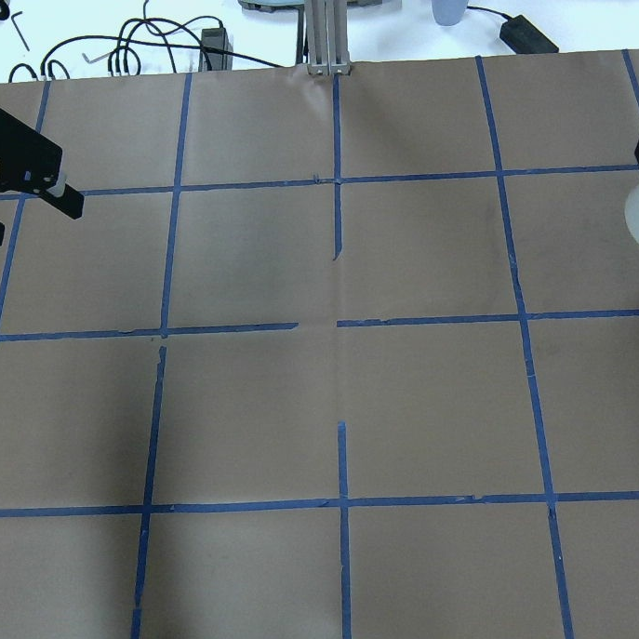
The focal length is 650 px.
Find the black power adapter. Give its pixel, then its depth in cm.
(217, 38), 121.9 cm
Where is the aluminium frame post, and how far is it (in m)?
(326, 20), 0.968 m
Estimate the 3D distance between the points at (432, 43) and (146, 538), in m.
0.971
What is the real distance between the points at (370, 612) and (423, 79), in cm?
79.9
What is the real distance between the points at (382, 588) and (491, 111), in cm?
72.6
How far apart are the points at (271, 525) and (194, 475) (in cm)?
11.5
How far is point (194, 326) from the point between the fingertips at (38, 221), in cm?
37.1
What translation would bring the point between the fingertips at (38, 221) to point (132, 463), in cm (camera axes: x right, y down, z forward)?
-0.5, 25.7, 27.9
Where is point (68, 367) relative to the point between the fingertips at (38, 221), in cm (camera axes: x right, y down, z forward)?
-10.9, 13.9, 33.8
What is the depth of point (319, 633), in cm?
72.2
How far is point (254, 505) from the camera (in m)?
0.792
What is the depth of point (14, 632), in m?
0.745
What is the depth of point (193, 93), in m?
1.073
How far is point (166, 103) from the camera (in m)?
1.061
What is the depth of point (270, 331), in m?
0.886
